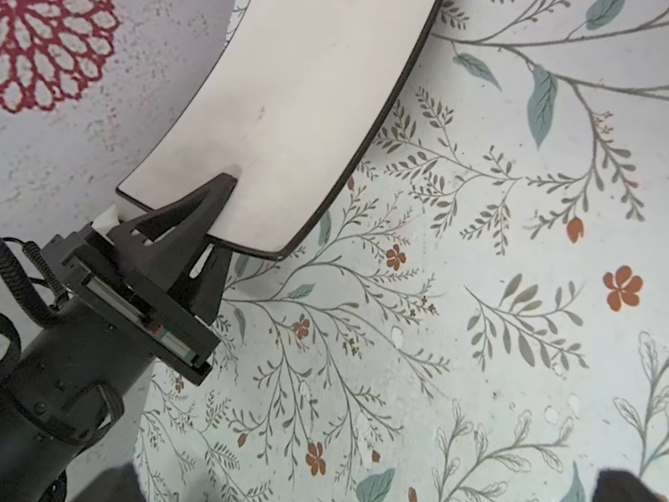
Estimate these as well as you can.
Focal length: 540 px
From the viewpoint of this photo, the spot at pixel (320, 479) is 33.9 centimetres away.
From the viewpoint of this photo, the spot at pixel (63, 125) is 49.9 centimetres away.
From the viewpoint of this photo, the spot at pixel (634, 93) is 22.4 centimetres away.
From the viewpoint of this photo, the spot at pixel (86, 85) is 50.5 centimetres away.
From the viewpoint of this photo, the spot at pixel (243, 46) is 42.4 centimetres away.
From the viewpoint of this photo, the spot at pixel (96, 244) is 30.7 centimetres away.
